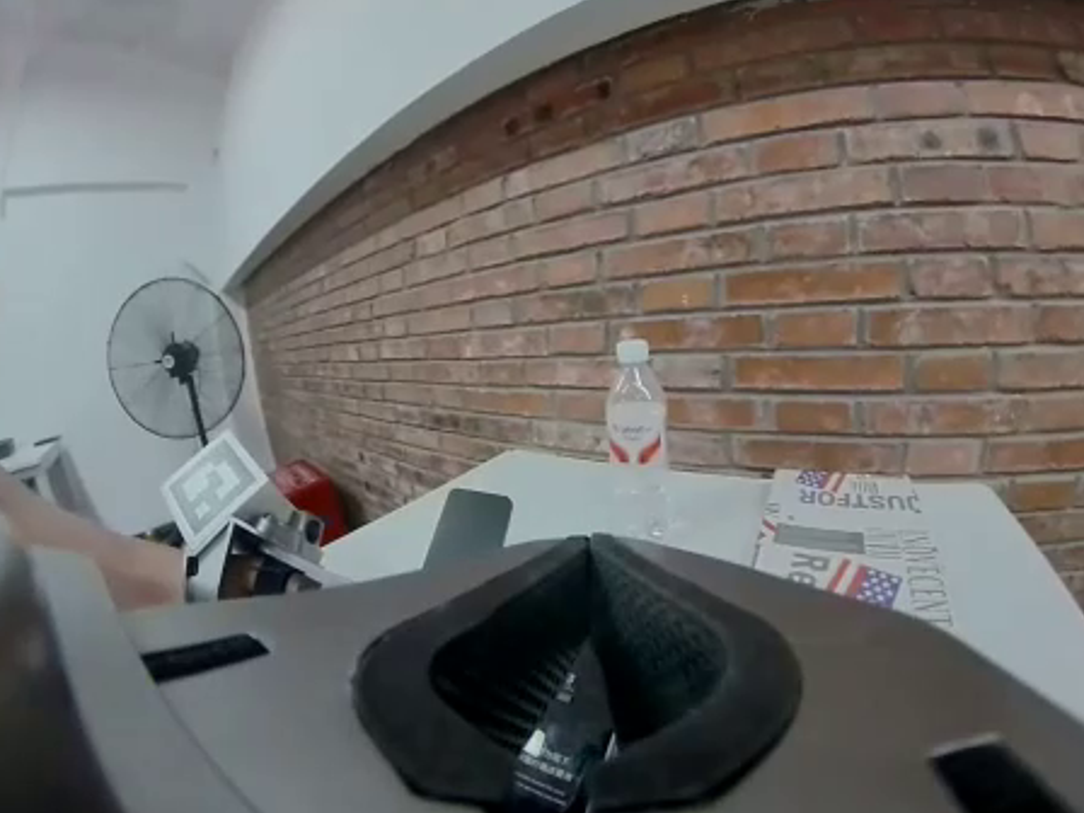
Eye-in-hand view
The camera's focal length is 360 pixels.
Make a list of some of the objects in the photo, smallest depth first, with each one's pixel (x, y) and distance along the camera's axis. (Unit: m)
1. dark gray smartphone: [473, 523], 0.224 m
2. clear plastic water bottle: [637, 407], 0.354 m

